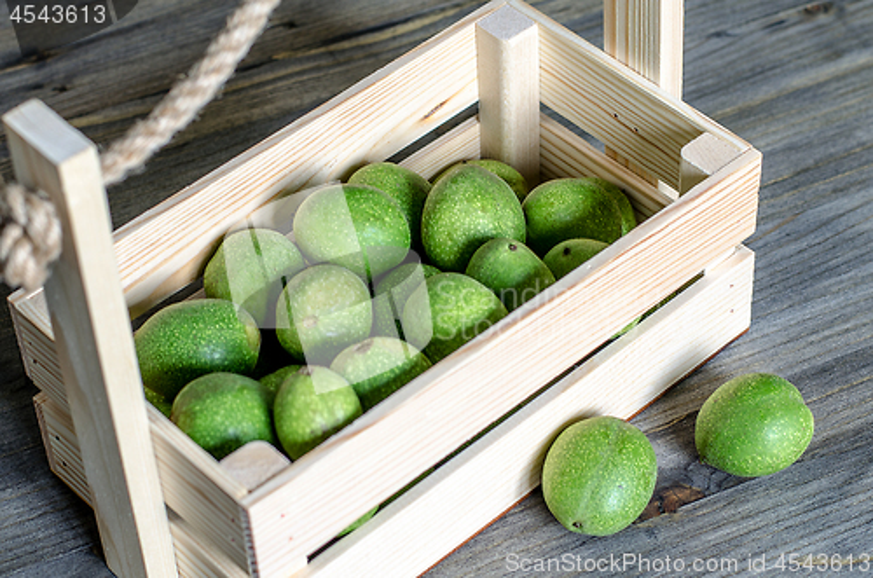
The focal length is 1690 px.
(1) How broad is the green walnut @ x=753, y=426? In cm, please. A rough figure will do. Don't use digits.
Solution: Four centimetres
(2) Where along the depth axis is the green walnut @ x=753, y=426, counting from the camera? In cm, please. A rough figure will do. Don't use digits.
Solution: Sixty-eight centimetres
